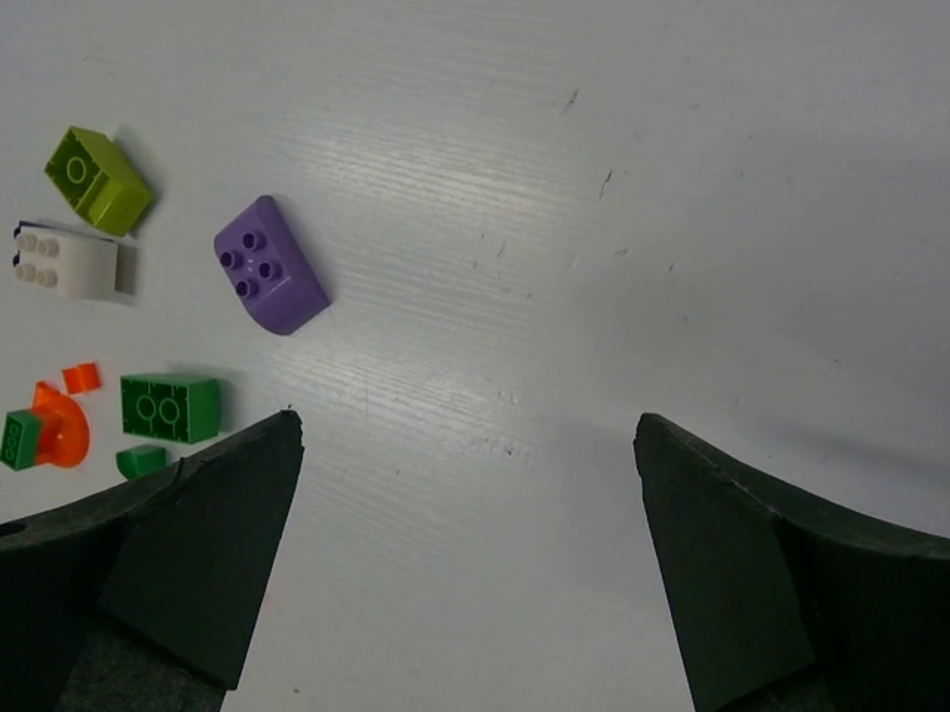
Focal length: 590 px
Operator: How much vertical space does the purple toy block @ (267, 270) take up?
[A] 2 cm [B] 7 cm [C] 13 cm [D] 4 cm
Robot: A
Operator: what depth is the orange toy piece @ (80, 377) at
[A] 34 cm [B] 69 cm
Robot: A
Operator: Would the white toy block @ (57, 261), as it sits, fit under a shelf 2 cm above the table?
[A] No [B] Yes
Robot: A
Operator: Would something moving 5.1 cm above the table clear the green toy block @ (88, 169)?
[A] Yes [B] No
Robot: A
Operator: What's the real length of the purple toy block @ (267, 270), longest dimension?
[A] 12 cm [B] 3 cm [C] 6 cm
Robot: C
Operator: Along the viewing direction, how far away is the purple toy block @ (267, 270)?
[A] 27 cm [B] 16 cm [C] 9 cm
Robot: A
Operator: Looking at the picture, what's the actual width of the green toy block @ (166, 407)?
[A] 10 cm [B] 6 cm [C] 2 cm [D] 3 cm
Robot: D
